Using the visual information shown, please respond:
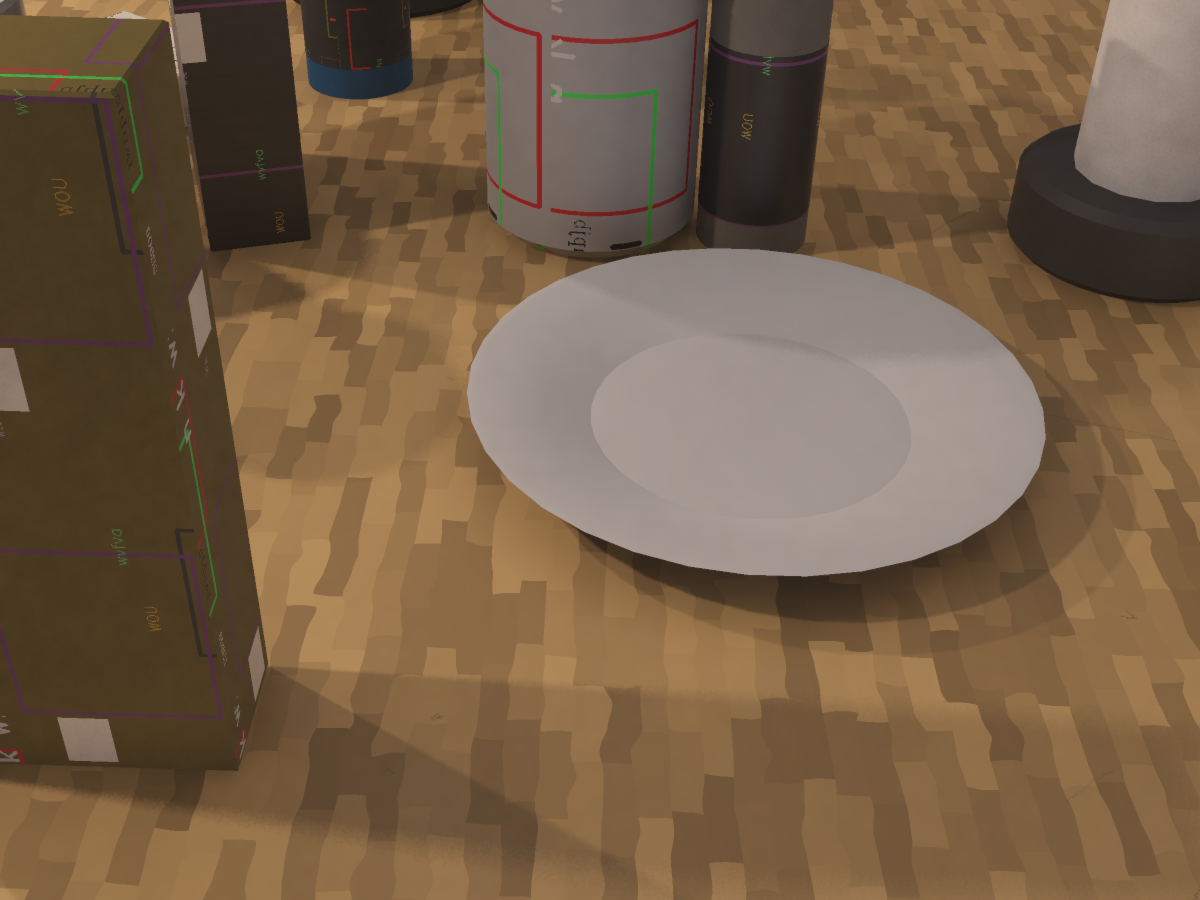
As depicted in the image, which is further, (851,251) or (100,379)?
(851,251)

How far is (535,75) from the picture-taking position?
1.789ft

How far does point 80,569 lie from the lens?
33.2 centimetres

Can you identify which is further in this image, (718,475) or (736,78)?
(736,78)

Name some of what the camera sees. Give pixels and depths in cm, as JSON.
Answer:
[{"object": "plate", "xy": [756, 412], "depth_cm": 49.9}]

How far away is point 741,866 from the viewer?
0.35m

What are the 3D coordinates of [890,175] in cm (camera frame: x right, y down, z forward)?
(13.1, -12.3, 65.9)

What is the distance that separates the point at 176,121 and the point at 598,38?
258mm

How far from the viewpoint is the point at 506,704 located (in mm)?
393

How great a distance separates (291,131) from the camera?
56.8 cm

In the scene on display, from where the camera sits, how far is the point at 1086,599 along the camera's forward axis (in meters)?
0.43

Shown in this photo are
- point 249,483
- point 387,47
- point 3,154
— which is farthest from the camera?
point 387,47

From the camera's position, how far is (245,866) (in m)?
0.35

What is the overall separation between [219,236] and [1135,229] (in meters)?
0.36

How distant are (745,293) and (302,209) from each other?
0.18 meters

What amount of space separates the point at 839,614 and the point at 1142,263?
22.7 cm

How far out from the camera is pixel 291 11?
2.642 feet

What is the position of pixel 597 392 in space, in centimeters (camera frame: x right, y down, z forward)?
(-0.1, -2.0, 50.7)
